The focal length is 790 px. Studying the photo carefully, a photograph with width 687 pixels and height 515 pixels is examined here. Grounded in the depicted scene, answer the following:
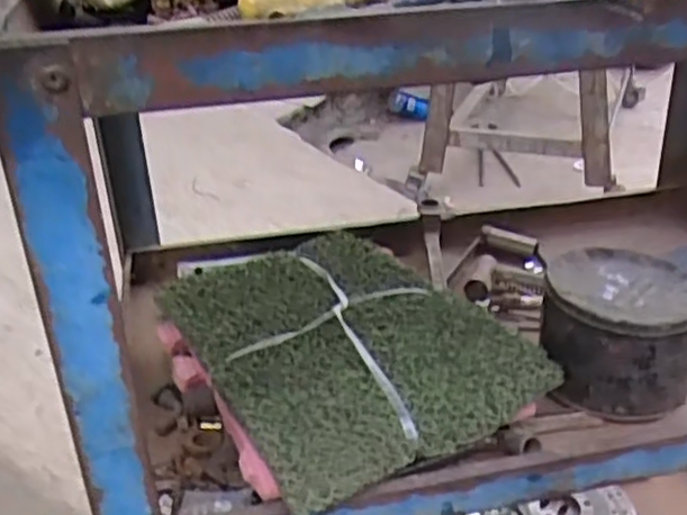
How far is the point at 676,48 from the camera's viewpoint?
419mm

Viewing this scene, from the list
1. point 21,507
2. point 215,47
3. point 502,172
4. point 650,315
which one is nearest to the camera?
point 215,47

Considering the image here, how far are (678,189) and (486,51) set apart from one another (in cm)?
66.5

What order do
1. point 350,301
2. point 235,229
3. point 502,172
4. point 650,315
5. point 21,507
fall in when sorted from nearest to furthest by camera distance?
point 650,315 → point 350,301 → point 21,507 → point 235,229 → point 502,172

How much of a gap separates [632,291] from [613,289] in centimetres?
1.6

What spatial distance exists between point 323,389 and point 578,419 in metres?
0.217

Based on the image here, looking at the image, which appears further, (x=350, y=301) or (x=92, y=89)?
(x=350, y=301)

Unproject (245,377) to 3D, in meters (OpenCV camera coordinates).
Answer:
(-0.071, 0.088, 0.582)

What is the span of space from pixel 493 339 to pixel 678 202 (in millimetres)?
454

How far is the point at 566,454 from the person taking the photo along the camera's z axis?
21.21 inches

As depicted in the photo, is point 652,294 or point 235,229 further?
point 235,229

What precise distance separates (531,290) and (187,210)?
0.993 metres

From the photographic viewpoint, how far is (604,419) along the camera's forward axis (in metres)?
0.628

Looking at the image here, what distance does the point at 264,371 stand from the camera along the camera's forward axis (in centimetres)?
58.6

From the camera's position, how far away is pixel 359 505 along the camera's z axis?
0.516 m

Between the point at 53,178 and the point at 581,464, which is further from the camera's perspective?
the point at 581,464

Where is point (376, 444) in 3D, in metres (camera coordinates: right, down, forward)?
(0.022, 0.124, 0.524)

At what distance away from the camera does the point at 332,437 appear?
1.719ft

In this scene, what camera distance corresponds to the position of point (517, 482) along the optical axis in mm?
537

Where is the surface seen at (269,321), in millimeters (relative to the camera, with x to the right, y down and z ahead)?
(-61, 52, 653)

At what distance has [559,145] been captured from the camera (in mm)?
2080

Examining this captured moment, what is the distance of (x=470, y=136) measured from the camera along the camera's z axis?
79.49 inches

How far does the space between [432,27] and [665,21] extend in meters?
0.127
